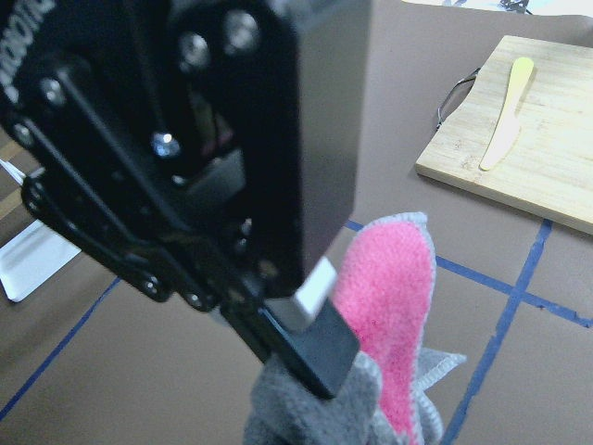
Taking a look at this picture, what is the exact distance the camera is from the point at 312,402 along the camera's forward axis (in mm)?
132

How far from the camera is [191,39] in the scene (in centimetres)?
8.0

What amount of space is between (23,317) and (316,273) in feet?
1.814

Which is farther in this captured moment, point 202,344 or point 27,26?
point 202,344

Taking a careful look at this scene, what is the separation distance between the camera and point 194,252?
113 mm

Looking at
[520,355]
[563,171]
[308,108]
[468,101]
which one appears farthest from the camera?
[468,101]

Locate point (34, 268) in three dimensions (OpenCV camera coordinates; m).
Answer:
(-0.355, 0.064, 0.577)

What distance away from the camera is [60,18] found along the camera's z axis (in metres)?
0.087

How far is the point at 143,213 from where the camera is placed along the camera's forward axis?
107mm

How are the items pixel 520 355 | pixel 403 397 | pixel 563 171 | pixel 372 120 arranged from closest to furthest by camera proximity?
pixel 403 397, pixel 520 355, pixel 563 171, pixel 372 120

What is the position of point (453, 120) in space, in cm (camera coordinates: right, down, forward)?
(18.1, -11.8, 49.9)

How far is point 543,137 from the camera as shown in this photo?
17.76 inches

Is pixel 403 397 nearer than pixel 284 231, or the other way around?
pixel 284 231

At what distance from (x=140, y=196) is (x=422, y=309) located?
117 mm

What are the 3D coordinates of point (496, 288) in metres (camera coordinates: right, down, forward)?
(0.182, 0.062, 0.393)

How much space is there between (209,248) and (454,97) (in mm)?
508

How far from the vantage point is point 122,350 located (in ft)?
1.540

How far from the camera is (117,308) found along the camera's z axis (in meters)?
0.504

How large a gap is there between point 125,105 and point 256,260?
4.8 centimetres

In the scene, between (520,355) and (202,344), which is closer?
(520,355)

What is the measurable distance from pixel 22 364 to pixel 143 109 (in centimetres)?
53.2

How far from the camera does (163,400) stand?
42.4 cm

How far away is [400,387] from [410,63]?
533 mm
